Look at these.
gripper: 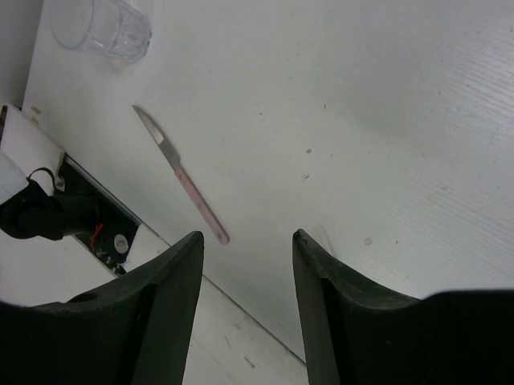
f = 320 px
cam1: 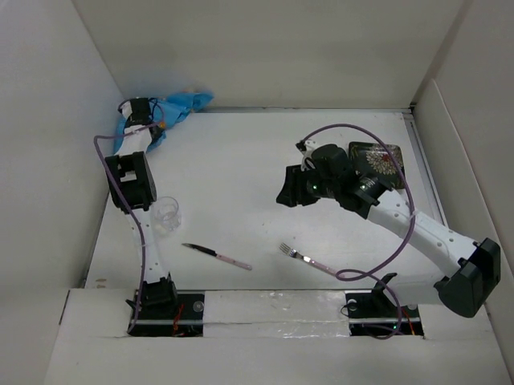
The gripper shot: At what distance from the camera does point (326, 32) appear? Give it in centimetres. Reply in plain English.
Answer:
Seen from the camera, point (326, 32) lies at a depth of 30.8 centimeters.
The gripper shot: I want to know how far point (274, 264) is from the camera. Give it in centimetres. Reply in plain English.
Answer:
The z-distance from the camera to point (274, 264) is 36.3 centimeters.
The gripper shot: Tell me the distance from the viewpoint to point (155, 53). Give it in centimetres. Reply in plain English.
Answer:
In camera coordinates, point (155, 53) has a depth of 41.7 centimeters.
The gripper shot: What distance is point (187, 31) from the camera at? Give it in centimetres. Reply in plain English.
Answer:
The depth at point (187, 31) is 38.7 centimeters.
